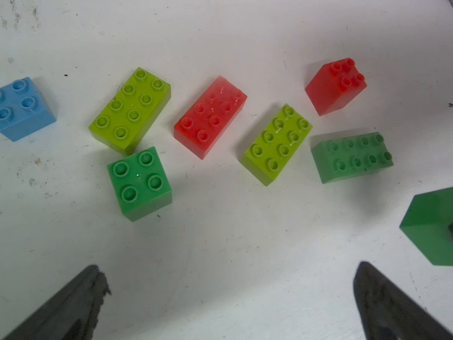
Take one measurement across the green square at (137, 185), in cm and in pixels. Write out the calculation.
Physical size: about 3.1 cm
Opposite edges: (116, 194), (165, 175)
Size in pixels = sqrt((165 - 116)^2 + (194 - 175)^2) = 53 px
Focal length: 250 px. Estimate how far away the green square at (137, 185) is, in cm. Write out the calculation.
Depth = focal length * physical size / size in pixels = 250 * 3.1 / 53 = 14.6 cm
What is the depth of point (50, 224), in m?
0.175
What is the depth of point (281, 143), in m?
0.213
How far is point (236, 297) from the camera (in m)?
0.180
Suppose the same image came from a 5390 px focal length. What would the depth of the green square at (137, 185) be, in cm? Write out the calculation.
Depth = focal length * physical size / size in pixels = 5390 * 3.1 / 53 = 315.3 cm
